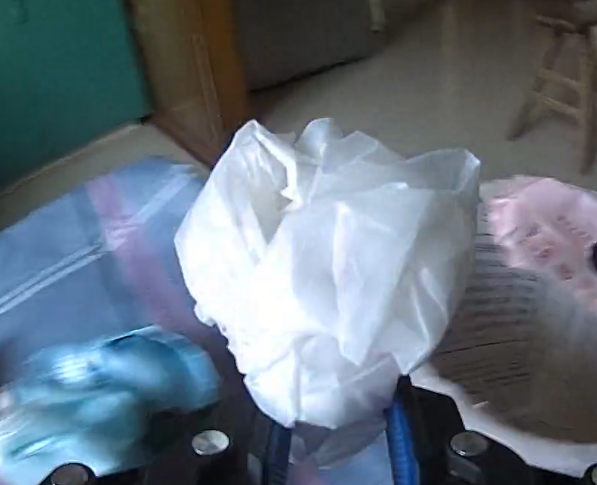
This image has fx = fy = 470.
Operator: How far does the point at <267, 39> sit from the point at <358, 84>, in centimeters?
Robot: about 42.6 cm
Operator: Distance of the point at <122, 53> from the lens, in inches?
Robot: about 62.5 in
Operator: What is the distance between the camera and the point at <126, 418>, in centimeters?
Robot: about 17.3 cm
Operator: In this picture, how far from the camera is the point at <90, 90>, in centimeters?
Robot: about 157.9 cm
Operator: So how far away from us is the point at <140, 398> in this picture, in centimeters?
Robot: about 19.2 cm
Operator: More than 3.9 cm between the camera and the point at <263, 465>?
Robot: yes
